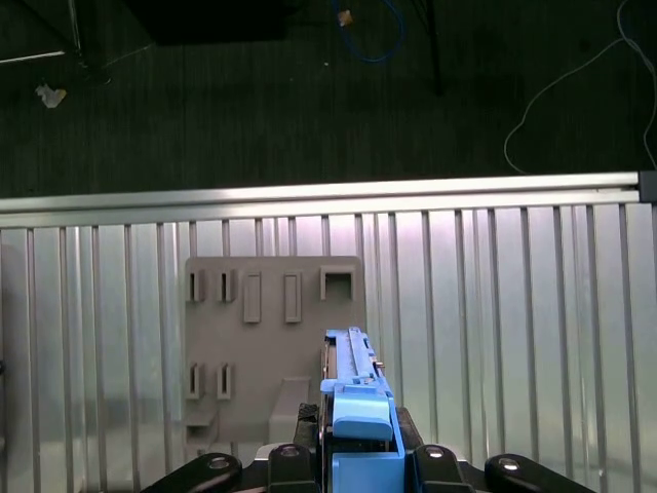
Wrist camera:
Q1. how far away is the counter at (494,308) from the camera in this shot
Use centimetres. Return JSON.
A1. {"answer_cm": 48.5}

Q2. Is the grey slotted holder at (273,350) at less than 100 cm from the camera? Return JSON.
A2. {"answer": true}

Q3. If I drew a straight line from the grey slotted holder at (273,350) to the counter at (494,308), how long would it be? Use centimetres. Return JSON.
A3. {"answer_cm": 26.7}

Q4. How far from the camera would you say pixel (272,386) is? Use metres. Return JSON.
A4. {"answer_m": 0.471}

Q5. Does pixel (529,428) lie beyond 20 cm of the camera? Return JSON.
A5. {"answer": true}

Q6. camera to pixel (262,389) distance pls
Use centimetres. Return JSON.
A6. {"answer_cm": 47.1}

